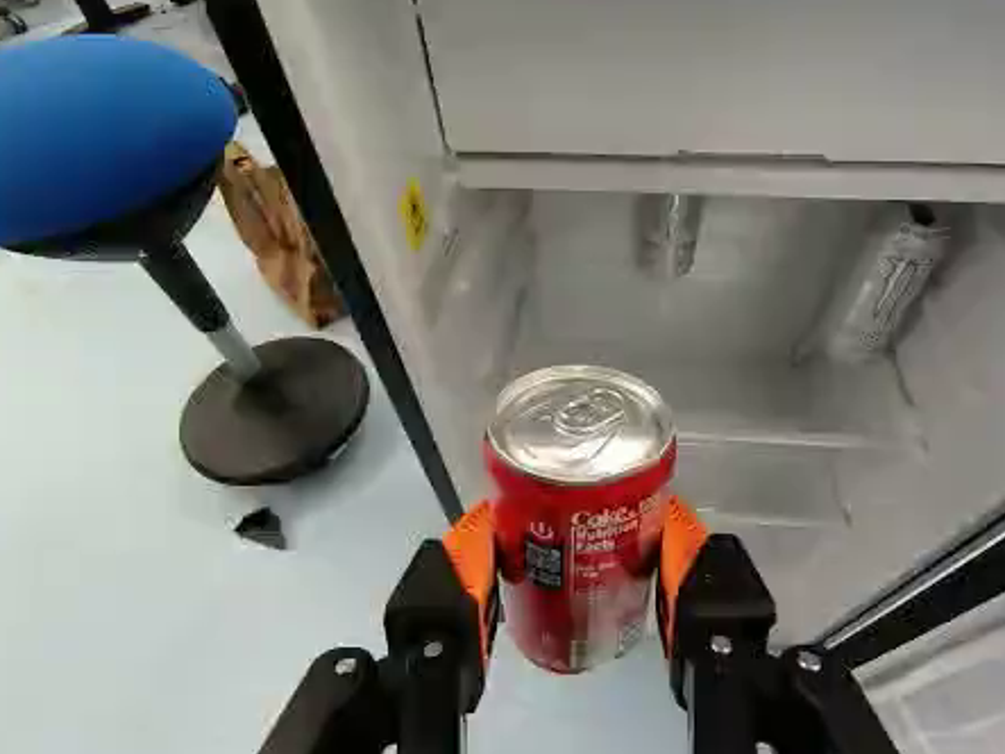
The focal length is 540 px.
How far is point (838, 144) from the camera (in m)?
0.28
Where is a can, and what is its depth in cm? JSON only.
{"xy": [579, 437], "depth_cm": 14.6}
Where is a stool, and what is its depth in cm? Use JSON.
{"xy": [64, 144], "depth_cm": 47.8}
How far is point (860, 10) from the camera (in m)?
0.21
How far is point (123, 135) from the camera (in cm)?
49.3
